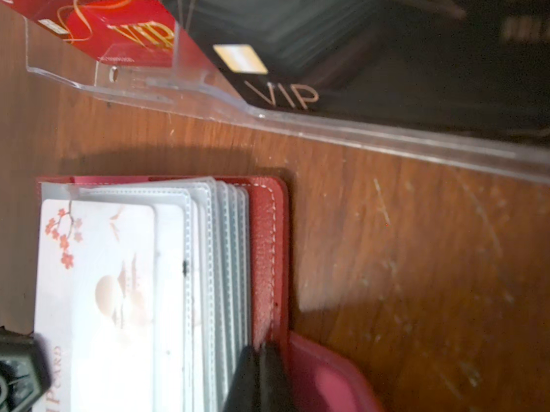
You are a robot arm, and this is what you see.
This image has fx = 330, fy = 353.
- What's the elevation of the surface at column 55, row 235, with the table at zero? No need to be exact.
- roughly 3 cm
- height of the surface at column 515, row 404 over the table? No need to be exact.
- roughly 0 cm
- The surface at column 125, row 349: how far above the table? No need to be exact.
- roughly 3 cm
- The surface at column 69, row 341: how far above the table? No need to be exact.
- roughly 3 cm
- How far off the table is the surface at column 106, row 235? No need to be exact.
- roughly 3 cm
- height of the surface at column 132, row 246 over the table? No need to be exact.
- roughly 3 cm
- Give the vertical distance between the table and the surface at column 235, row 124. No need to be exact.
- roughly 0 cm
